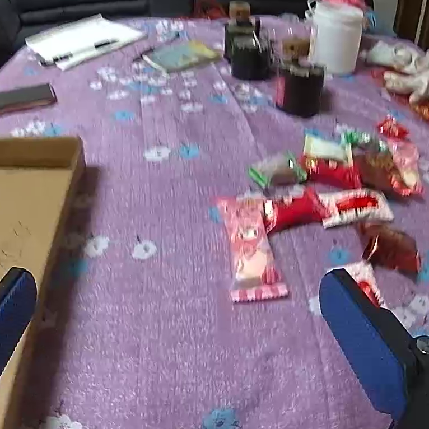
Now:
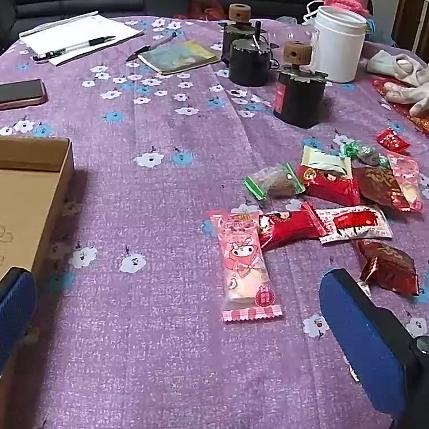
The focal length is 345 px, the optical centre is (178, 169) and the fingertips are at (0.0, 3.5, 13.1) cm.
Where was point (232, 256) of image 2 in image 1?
[238, 240]
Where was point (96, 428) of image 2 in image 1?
[111, 407]
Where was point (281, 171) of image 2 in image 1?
[284, 160]
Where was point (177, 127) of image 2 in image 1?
[183, 123]
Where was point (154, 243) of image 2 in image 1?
[163, 230]
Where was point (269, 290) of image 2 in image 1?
[274, 270]
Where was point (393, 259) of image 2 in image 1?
[395, 239]
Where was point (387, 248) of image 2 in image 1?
[388, 229]
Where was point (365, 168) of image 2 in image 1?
[365, 155]
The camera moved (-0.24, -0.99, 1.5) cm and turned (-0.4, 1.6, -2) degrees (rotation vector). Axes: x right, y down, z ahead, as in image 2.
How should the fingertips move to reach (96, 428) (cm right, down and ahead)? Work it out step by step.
In image 1: (111, 407)
Lens distortion: too large to triangulate
Depth ≈ 15.5 cm
Right of the camera ≈ -4.7 cm
Down from the camera ≈ 15.1 cm
Offset = (right, down, depth) − fingertips = (-4.7, 15.1, 15.5) − (0.0, 3.5, 13.1) = (-4.7, 11.6, 2.4) cm
Between the fingers? no
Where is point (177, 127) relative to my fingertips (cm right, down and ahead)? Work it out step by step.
In image 1: (183, 123)
Lens distortion: small
Without the rotation = (183, 123) rotated by (0.4, -1.6, 2) degrees = (175, 121)
Shift in y = 121 − 127 = -6 px, too small to triangulate
Depth ≈ 38.2 cm
Right of the camera = (x − centre x) × depth / focal length = (177 − 178) × 38.2 / 345 = -0.1 cm
Down from the camera = (y − centre y) × depth / focal length = (127 − 169) × 38.2 / 345 = -4.7 cm
Offset = (right, down, depth) − fingertips = (-0.1, -4.7, 38.2) − (0.0, 3.5, 13.1) = (-0.1, -8.2, 25.1) cm
Between the fingers? no
